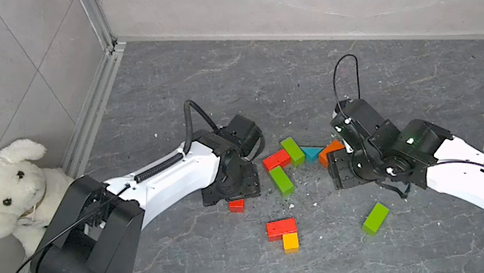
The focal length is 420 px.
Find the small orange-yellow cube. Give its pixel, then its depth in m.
(291, 243), 0.836 m
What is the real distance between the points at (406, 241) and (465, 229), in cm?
13.4
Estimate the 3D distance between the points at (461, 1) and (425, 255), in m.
0.691
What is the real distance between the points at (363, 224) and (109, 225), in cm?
56.4
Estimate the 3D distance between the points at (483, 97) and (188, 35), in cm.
85.6
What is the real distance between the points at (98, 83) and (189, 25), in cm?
30.7
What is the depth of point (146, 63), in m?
1.182
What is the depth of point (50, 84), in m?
0.975
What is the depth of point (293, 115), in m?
1.056
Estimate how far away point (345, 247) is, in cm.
85.7
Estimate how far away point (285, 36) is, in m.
1.257
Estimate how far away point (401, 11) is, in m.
1.194
